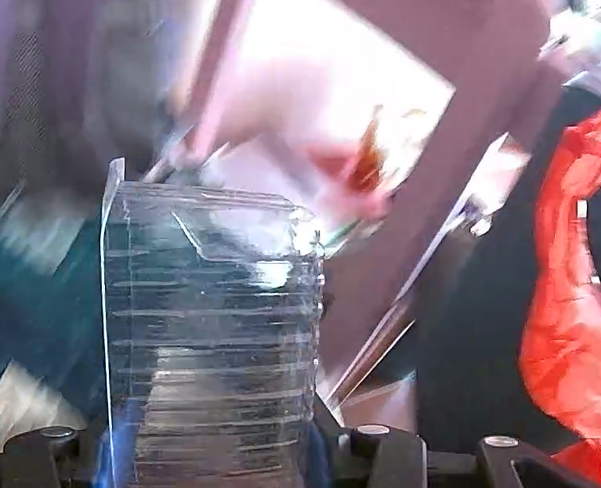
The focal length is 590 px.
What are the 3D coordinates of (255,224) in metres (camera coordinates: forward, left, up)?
(0.118, 0.009, 0.004)

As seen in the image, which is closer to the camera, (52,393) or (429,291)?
(52,393)

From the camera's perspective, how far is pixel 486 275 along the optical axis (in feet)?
1.472

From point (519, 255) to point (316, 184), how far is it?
63.9 cm

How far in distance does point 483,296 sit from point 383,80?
0.765 meters

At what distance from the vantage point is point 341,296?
680mm

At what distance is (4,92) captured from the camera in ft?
1.776

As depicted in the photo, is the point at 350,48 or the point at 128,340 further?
the point at 350,48

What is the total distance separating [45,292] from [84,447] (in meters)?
0.485

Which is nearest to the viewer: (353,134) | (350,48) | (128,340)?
(128,340)

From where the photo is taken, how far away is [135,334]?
0.365 ft

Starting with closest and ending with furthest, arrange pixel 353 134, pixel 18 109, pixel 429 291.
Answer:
pixel 18 109, pixel 429 291, pixel 353 134

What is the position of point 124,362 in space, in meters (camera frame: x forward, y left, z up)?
(0.111, 0.034, -0.023)

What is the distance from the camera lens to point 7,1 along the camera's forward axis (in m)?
0.514

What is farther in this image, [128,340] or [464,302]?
[464,302]

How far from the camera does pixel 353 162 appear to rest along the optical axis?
113.0cm

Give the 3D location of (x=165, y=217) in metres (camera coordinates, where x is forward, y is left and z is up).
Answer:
(0.113, 0.026, 0.005)

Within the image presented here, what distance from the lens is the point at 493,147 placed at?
52.0 centimetres

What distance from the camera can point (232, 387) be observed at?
0.116 m

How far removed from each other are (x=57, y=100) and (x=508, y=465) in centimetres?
60.0

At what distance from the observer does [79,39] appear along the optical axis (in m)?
0.562
